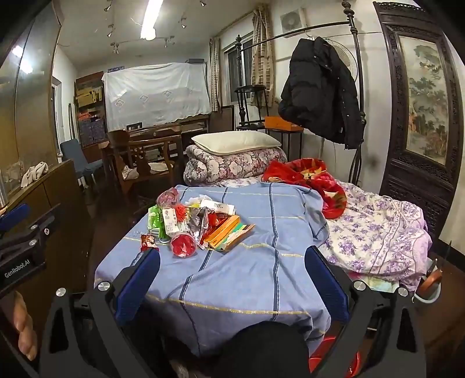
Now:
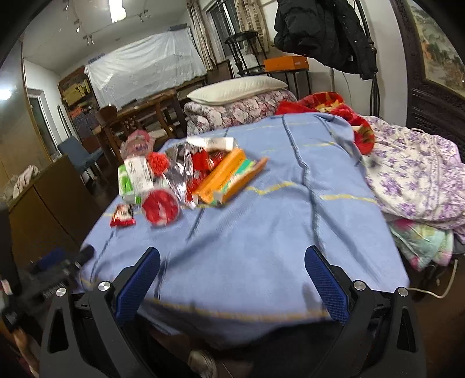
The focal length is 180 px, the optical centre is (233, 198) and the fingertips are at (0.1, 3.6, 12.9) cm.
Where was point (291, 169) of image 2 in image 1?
[267, 235]
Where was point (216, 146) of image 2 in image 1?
[222, 210]
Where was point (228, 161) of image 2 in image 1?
[229, 223]
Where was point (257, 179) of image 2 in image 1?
[246, 238]
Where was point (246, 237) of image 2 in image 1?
[236, 271]
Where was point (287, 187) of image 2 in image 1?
[263, 247]
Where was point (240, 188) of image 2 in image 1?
[235, 242]
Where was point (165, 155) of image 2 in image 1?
[184, 207]
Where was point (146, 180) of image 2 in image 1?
[174, 225]
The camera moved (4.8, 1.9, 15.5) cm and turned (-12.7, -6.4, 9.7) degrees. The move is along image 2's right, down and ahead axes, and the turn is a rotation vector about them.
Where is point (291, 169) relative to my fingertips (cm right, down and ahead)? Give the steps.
Same point in image 1: (267, 235)
Lens distortion: too large to triangulate
Depth by eye ≈ 23.3 cm
Right of the camera ≈ 7.8 cm
Down from the camera ≈ -3.9 cm
Offset = (right, down, depth) - fingertips = (7.8, -3.9, 23.3) - (0.1, 3.6, 12.9) = (7.7, -7.5, 10.4) cm
If I closed now, would that point be between the fingertips? no
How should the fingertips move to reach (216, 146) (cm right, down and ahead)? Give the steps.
Same point in image 1: (222, 210)
Lens distortion: small
With the camera's turn undone = (222, 210) rotated by (12.7, 6.4, -9.7) degrees = (241, 170)
Disparity in x = 241 - 216 = 25 px
Pixels from centre = 241 - 233 = 8 px
Depth = (focal length × move right - pixels from centre × move ahead) / disparity = (180 × 4.8 - 8 × 15.5) / 25 = (864 - 124) / 25 = 740 / 25 = 29.6 cm
Right of the camera ≈ -3.0 cm
Down from the camera ≈ -8.8 cm
Offset = (right, down, depth) - fingertips = (-3.0, -8.8, 29.6) - (0.1, 3.6, 12.9) = (-3.1, -12.4, 16.7) cm
If I closed now, would that point be between the fingertips? no
